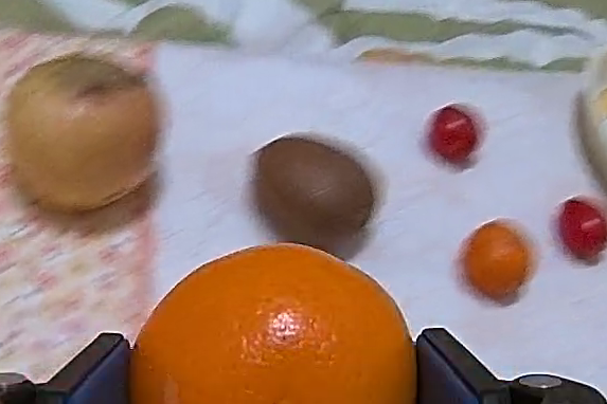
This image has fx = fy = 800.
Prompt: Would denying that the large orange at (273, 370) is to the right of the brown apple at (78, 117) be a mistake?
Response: yes

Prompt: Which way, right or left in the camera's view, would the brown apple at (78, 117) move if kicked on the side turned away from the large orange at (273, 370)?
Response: right

